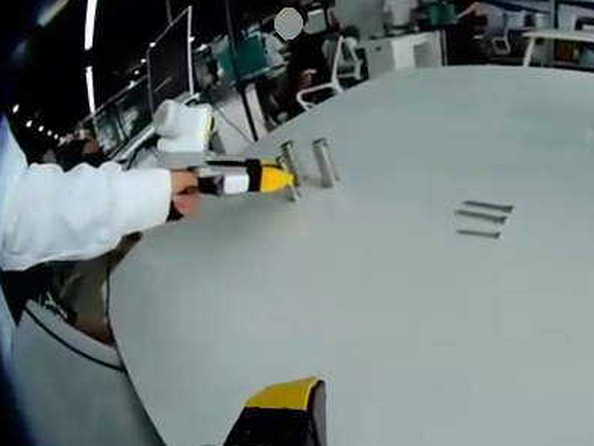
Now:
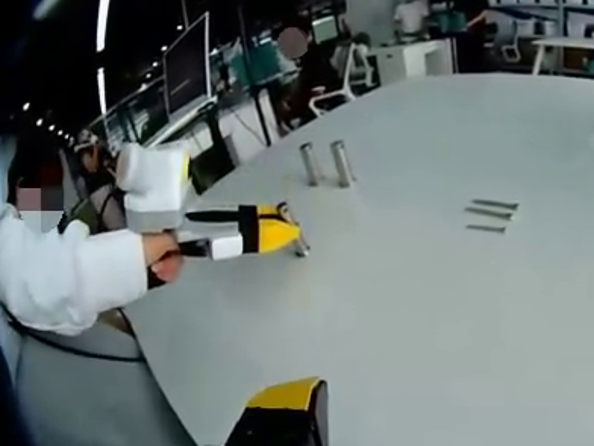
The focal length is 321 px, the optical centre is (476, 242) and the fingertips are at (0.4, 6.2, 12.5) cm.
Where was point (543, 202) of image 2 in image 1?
[538, 201]
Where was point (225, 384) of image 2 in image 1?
[205, 396]
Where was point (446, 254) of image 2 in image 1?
[436, 261]
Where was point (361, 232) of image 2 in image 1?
[347, 233]
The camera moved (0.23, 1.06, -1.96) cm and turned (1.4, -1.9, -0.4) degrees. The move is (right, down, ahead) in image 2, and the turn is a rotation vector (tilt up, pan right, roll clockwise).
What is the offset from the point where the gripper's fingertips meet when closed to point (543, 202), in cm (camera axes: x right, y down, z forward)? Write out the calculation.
Same point in image 1: (538, 201)
Lens distortion: small
Corrected for the turn = (538, 201) rotated by (-1.4, 1.9, 0.4) degrees = (549, 209)
Parallax in y = 209 - 202 = 7 px, too small to triangulate
Depth by eye ≈ 35.4 cm
Right of the camera ≈ 7.6 cm
Down from the camera ≈ -4.5 cm
Offset = (right, down, depth) - fingertips = (7.6, -4.5, 35.4) - (0.4, 6.2, 12.5) = (7.2, -10.7, 22.9) cm
Would closing now pinch that exact spot? no
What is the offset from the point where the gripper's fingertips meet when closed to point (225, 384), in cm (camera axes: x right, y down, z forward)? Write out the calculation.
Same point in image 1: (205, 396)
Lens distortion: too large to triangulate
Depth by eye ≈ 18.7 cm
Right of the camera ≈ -21.1 cm
Down from the camera ≈ 11.9 cm
Offset = (right, down, depth) - fingertips = (-21.1, 11.9, 18.7) - (0.4, 6.2, 12.5) = (-21.5, 5.7, 6.2) cm
Would closing now pinch that exact spot? no
